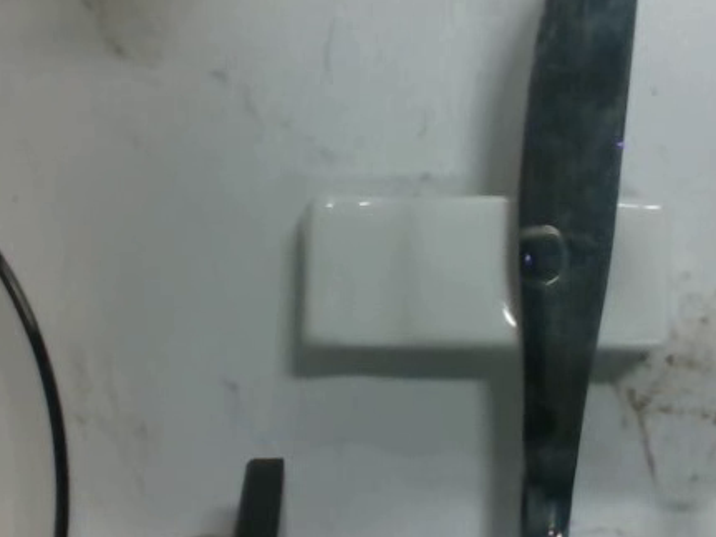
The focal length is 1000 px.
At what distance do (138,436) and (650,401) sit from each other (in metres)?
0.105

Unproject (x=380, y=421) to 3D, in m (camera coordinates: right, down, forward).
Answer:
(0.005, 0.032, 0.205)

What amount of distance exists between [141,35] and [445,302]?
8.6 centimetres

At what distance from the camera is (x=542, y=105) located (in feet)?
0.617

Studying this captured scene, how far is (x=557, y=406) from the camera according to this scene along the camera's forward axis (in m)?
0.193

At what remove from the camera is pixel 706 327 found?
8.13 inches

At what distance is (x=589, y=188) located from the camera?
186 mm

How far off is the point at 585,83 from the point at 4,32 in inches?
4.76

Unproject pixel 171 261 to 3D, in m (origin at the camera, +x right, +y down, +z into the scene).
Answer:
(-0.039, -0.002, 0.209)

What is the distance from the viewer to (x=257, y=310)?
0.681 ft

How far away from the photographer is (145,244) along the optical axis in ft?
0.686

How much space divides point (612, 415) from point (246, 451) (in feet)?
0.247

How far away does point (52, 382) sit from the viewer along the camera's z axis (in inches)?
7.00

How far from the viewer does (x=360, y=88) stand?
0.696 feet

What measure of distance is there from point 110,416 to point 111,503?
0.018m

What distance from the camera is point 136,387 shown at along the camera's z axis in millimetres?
206

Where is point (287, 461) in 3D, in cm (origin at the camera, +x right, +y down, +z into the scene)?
(-1.4, 4.0, 20.5)
